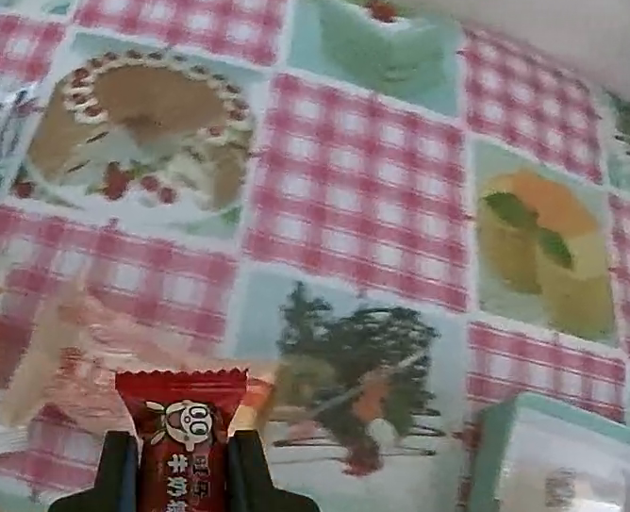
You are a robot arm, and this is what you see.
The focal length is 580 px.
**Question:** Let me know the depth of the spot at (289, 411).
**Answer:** 240 mm

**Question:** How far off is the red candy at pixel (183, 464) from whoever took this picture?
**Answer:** 106 mm

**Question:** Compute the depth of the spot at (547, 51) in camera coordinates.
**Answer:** 420 mm

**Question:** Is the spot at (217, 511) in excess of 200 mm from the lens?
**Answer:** No

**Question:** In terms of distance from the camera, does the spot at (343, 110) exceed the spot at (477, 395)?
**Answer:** Yes

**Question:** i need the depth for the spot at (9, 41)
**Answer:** 279 mm

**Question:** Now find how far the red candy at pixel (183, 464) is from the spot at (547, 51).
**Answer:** 433 mm

